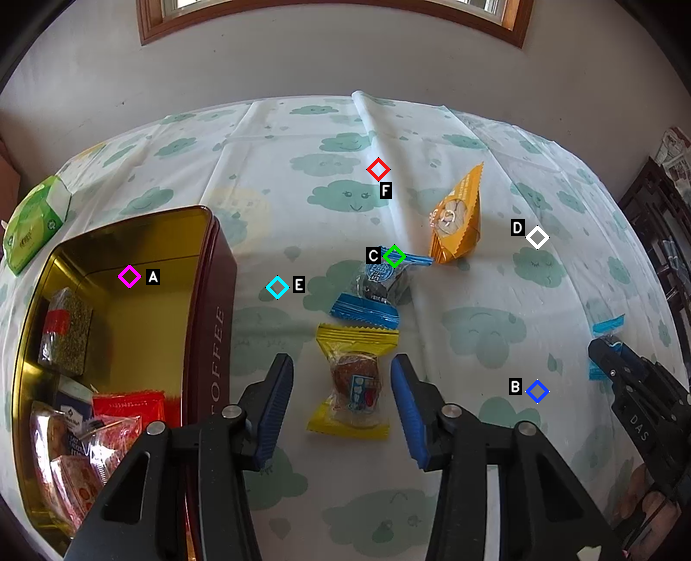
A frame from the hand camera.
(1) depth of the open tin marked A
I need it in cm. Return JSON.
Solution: {"result_cm": 16.2}
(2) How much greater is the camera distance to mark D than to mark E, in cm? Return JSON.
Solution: {"result_cm": 4.4}
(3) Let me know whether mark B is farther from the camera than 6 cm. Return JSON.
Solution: {"result": true}
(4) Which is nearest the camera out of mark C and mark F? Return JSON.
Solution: {"result": "mark C"}
